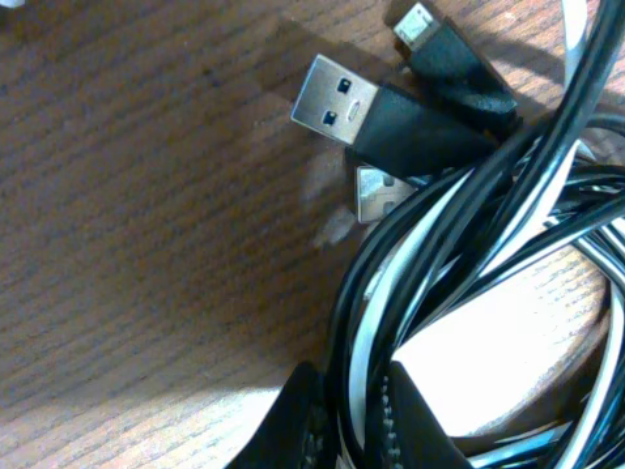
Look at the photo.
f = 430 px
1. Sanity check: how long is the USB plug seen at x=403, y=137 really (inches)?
1.4 inches.
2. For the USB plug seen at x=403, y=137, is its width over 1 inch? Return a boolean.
False
